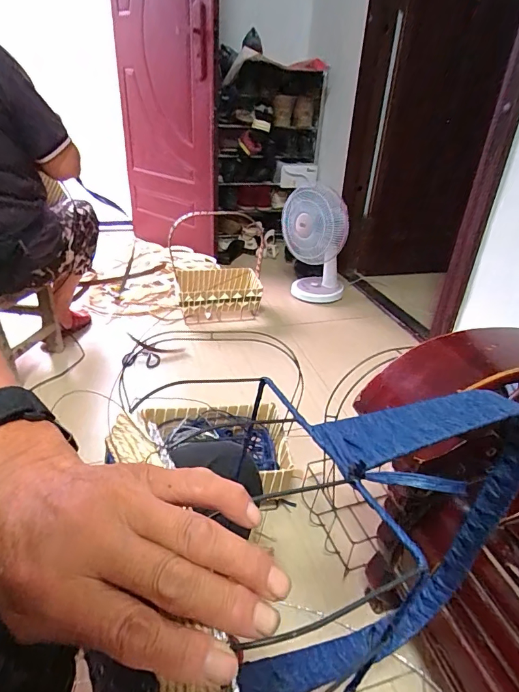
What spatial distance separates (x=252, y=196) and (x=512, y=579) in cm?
231.1

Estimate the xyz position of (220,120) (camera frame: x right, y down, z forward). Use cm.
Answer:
(-20.8, -121.0, 224.1)

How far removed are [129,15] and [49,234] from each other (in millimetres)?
1546

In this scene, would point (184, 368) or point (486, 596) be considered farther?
point (184, 368)

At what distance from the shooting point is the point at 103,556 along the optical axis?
174 mm

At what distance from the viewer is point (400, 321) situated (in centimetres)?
181.4

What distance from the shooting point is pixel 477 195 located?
165.4 centimetres

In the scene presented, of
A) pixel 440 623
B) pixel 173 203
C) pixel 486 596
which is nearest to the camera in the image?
pixel 486 596

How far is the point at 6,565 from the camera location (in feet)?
0.583

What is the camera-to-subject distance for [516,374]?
20.32 inches

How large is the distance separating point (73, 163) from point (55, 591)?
128.6cm

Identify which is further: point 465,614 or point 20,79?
point 20,79

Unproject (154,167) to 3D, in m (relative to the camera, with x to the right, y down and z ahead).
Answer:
(-0.561, -0.955, 2.242)

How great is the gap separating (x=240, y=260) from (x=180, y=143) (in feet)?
2.260

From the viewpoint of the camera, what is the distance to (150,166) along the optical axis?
7.426 ft

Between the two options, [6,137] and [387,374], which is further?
[6,137]

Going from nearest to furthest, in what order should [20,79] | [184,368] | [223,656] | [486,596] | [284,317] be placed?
[223,656]
[486,596]
[20,79]
[184,368]
[284,317]

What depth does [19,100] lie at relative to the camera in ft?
3.434

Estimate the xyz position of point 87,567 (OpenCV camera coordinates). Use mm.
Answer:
(-71, 91, 172)

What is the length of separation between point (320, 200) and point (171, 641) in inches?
66.41

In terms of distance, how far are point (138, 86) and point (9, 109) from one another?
1380mm

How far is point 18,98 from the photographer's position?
104.5 cm

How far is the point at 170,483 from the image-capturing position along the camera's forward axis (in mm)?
207
